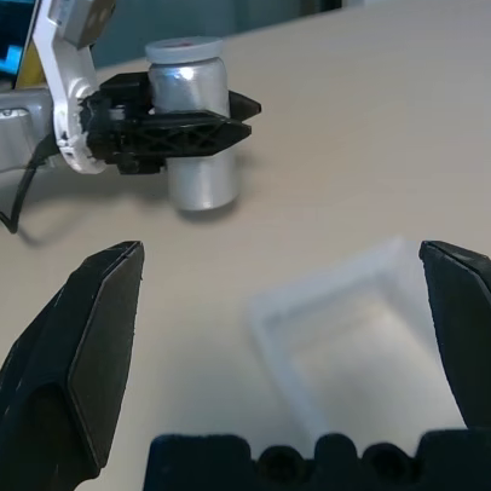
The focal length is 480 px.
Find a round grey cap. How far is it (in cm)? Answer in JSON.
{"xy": [180, 50], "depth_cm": 30.8}
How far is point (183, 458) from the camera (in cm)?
6.1
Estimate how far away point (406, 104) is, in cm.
53.7
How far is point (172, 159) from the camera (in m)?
0.35
